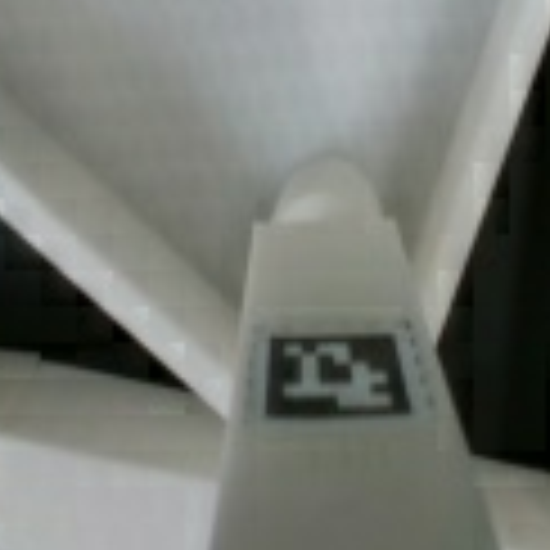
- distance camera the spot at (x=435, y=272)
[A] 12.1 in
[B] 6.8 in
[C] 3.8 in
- [B] 6.8 in
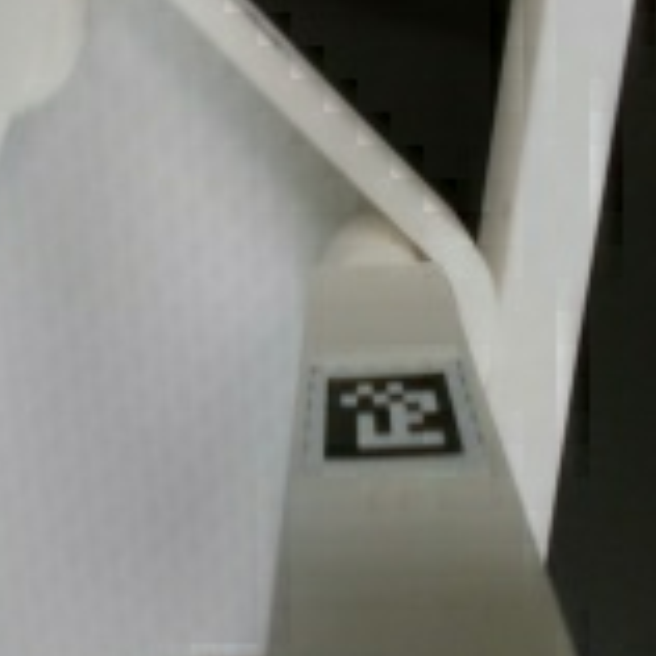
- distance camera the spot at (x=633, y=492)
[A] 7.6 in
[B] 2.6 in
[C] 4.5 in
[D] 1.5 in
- [A] 7.6 in
